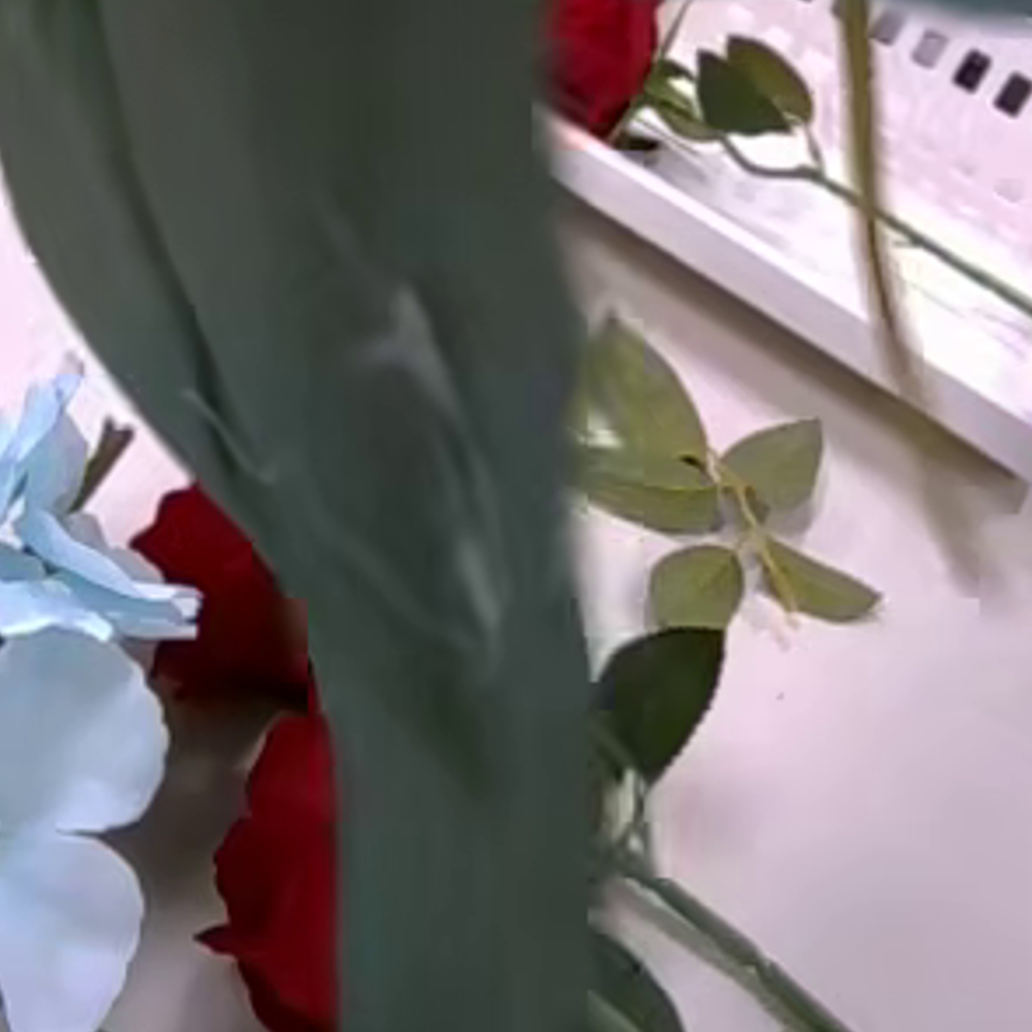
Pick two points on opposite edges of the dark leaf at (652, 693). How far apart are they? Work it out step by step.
Real size: about 3.1 cm
Edges: (618, 744), (694, 631)
Apparent size = sqrt((694 - 618)^2 + (744 - 631)^2) = 136 px
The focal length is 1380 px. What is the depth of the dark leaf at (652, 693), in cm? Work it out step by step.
Depth = focal length * real size / apparent size = 1380 * 3.1 / 136 = 31.5 cm
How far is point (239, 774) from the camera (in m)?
0.325
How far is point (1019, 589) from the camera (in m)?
0.491
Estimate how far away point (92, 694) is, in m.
0.208
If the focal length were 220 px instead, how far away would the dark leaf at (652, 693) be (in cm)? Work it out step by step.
Depth = focal length * real size / apparent size = 220 * 3.1 / 136 = 5.0 cm
